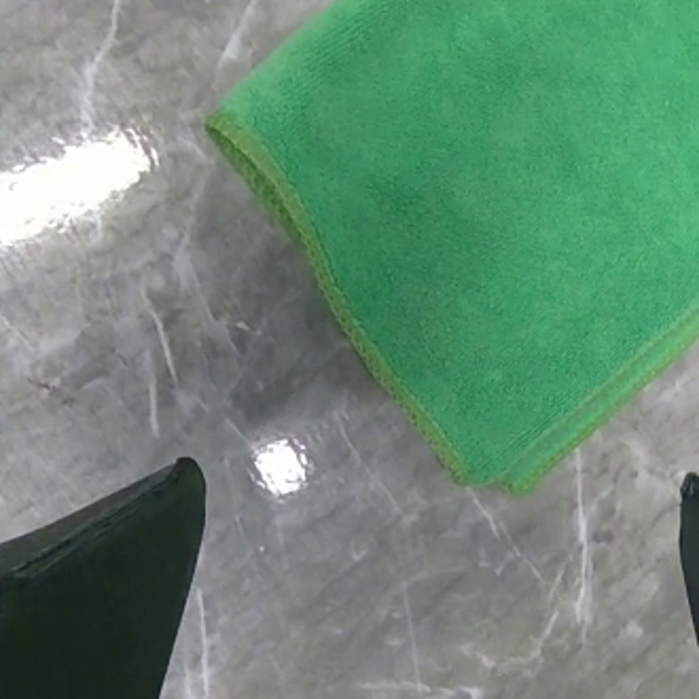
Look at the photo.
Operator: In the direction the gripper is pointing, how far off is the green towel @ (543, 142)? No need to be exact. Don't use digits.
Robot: Fourteen centimetres.
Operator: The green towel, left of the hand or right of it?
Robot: Right.
